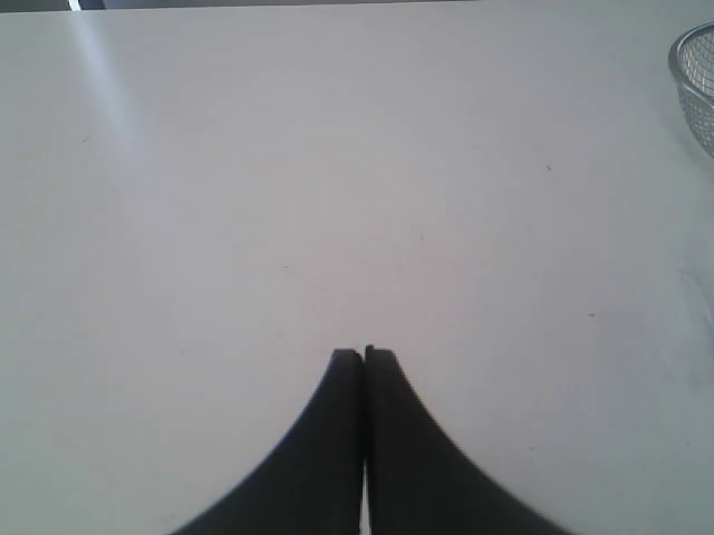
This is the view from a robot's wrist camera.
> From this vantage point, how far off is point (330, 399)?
9.3 cm
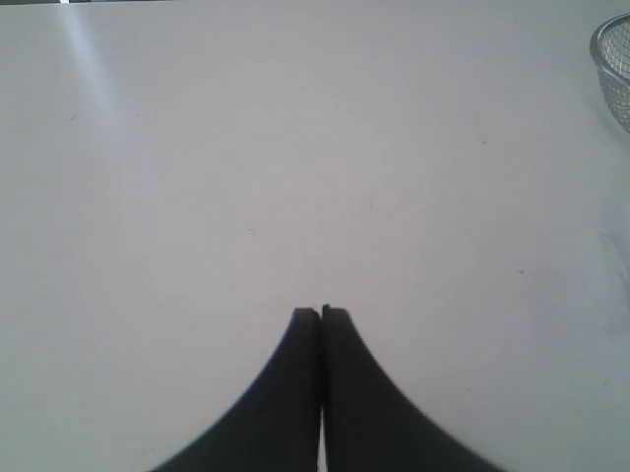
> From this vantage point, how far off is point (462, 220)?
32.9 cm
